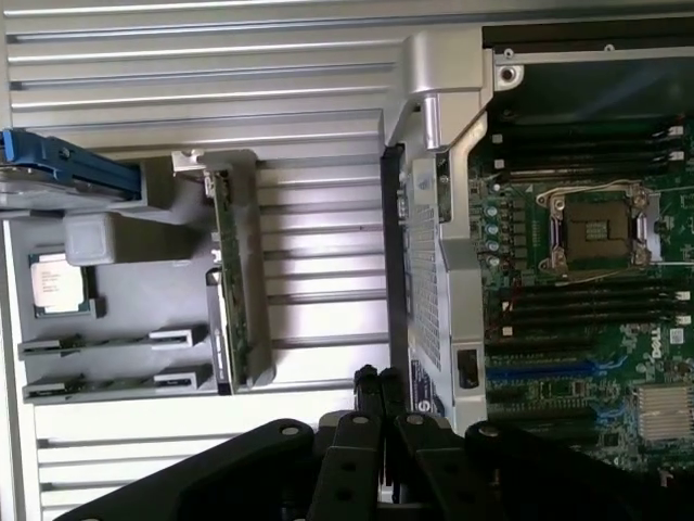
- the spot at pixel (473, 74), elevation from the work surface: 0.164 m
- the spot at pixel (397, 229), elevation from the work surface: 0.017 m
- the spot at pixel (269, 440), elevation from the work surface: 0.279 m
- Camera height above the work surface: 0.375 m
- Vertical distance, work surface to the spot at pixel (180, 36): 0.000 m
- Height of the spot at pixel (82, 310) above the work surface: 0.020 m
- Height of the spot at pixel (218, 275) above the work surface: 0.078 m
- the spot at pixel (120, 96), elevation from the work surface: 0.000 m
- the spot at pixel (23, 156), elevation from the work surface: 0.160 m
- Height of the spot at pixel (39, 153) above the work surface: 0.153 m
